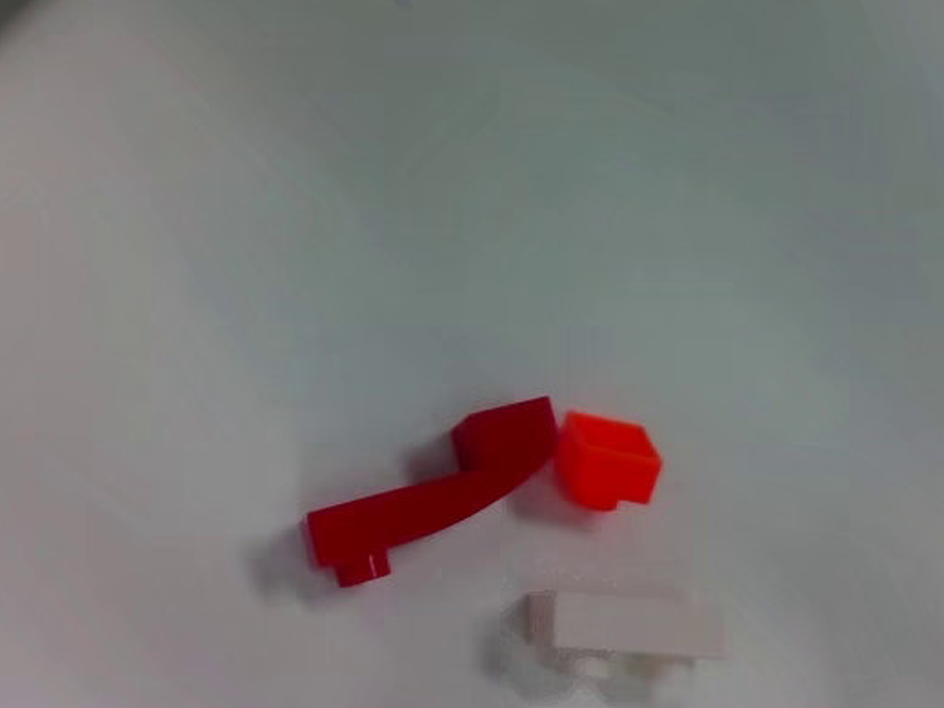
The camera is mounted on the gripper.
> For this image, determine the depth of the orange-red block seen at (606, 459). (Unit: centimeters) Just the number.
19.7
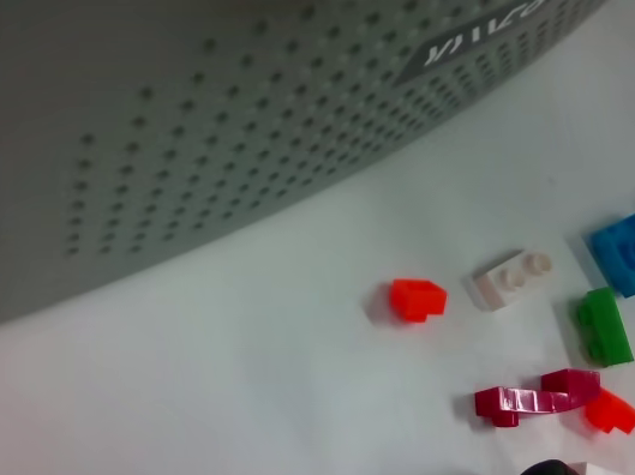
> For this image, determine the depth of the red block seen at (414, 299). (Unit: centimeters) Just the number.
26.8
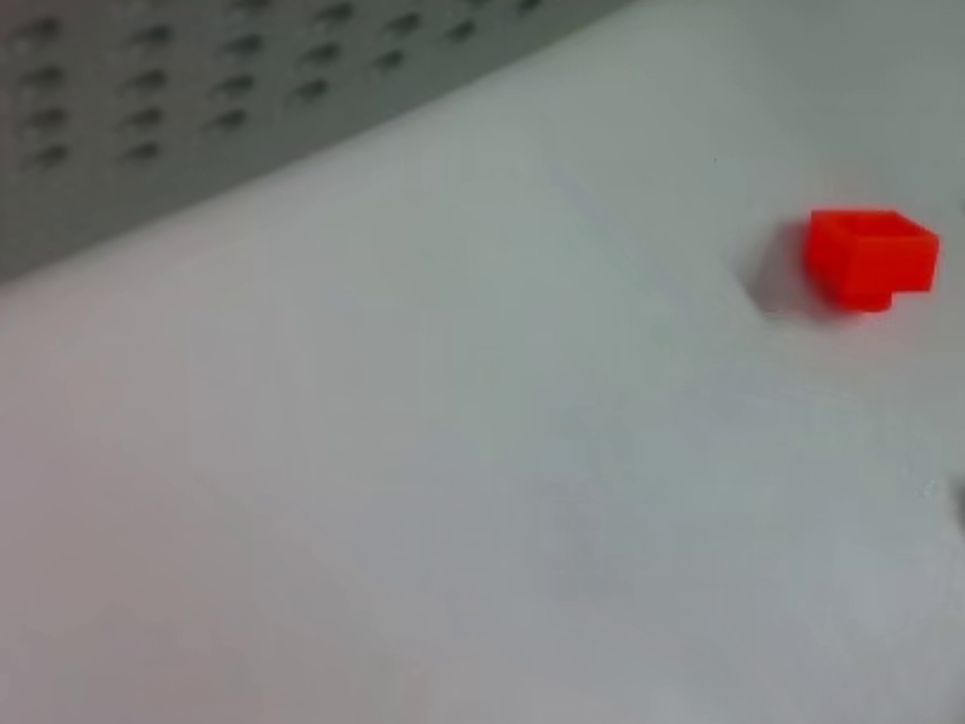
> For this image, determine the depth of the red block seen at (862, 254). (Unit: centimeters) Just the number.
22.2
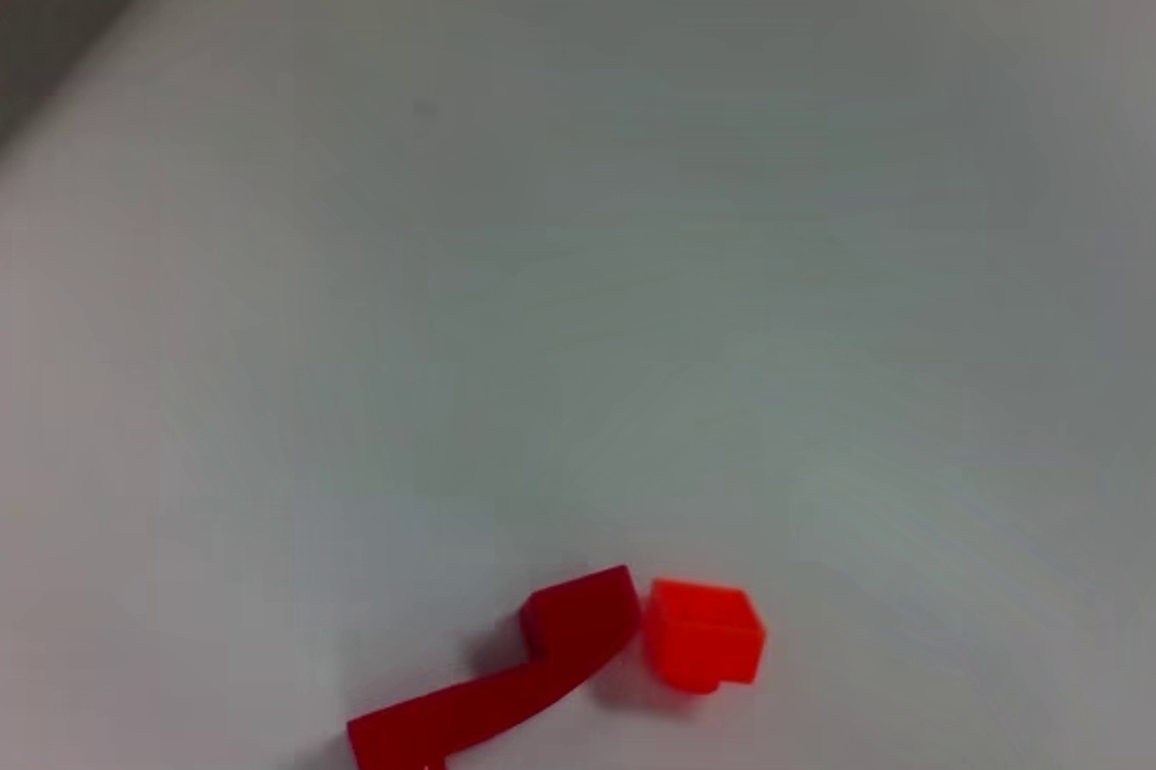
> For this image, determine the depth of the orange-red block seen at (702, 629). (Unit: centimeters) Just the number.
19.0
